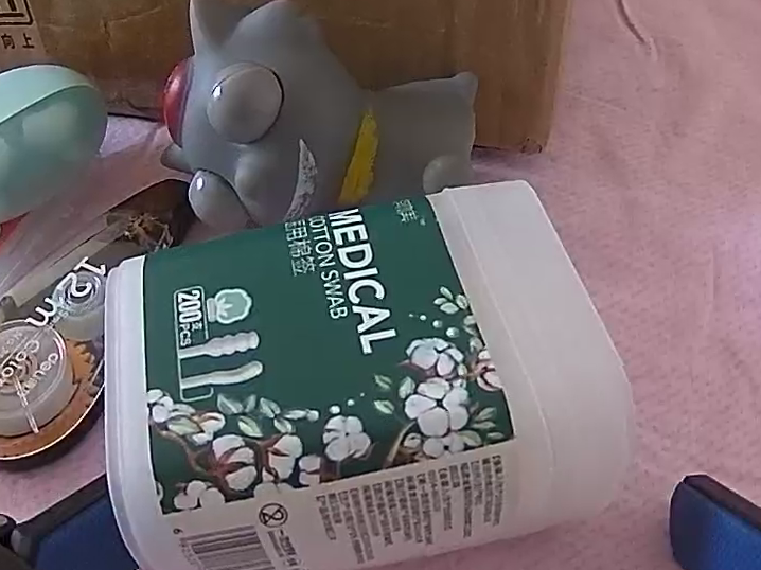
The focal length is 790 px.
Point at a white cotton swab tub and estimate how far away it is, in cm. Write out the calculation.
Pixel: (360, 375)
Edges: (106, 437), (610, 339)
Apparent size = sqrt((610 - 106)**2 + (437 - 339)**2) = 513 px
Real size ~ 8.2 cm
Distance from the camera = focal length * real size / apparent size = 790 * 8.2 / 513 = 12.6 cm
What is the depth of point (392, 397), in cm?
11.8
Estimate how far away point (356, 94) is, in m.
0.172
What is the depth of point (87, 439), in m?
0.157
